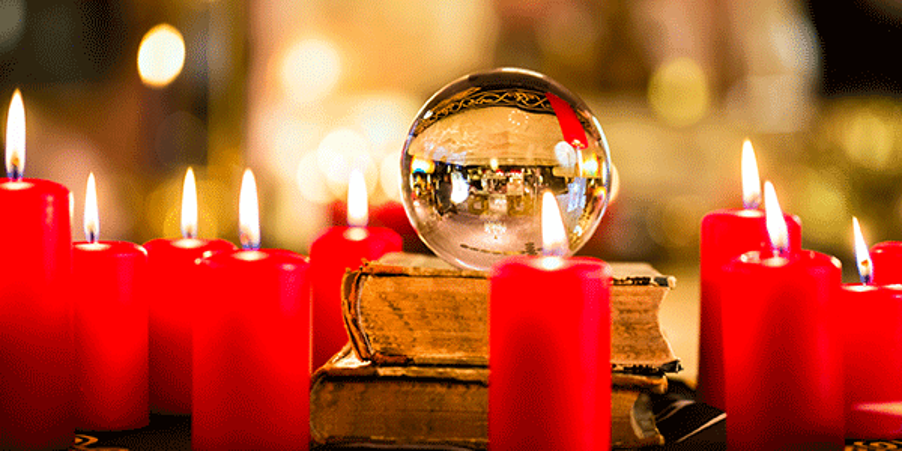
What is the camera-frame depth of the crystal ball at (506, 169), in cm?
101.6
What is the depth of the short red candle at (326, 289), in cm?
110.9
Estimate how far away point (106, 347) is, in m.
1.002
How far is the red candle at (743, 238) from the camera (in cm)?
108.0
